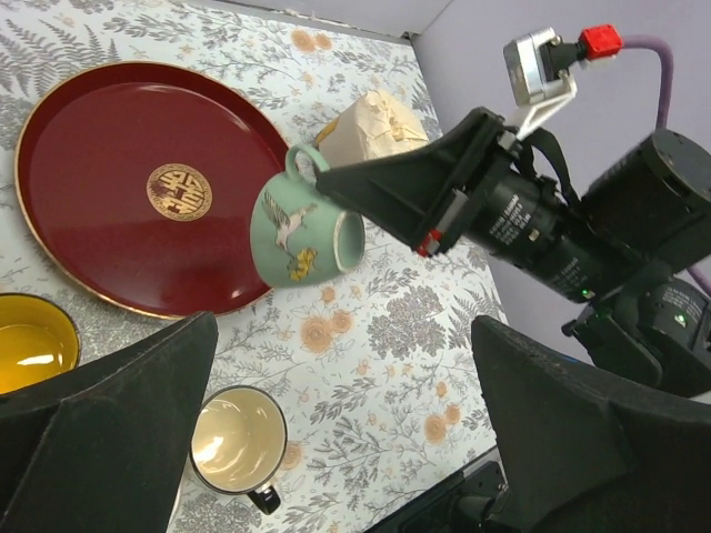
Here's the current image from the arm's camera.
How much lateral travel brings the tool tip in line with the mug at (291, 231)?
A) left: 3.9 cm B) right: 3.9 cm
A
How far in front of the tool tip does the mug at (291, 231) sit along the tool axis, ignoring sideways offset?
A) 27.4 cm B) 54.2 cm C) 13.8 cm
C
